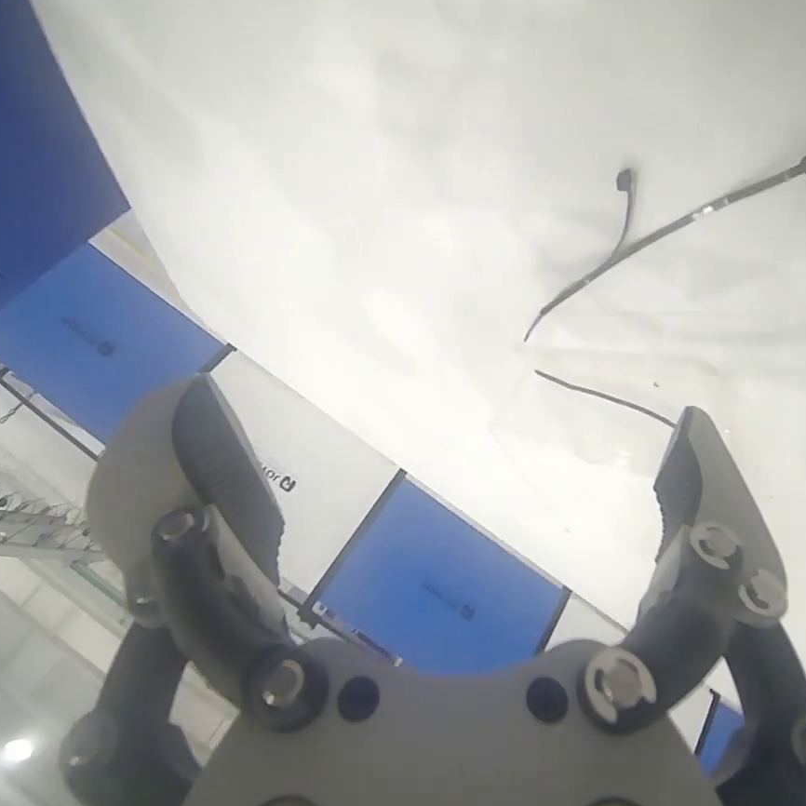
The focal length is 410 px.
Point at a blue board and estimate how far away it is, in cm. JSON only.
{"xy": [90, 338], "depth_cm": 222.7}
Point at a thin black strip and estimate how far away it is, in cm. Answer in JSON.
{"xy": [310, 600], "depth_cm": 228.5}
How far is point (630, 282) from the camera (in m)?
0.151
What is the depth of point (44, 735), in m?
3.144
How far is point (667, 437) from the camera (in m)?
0.214
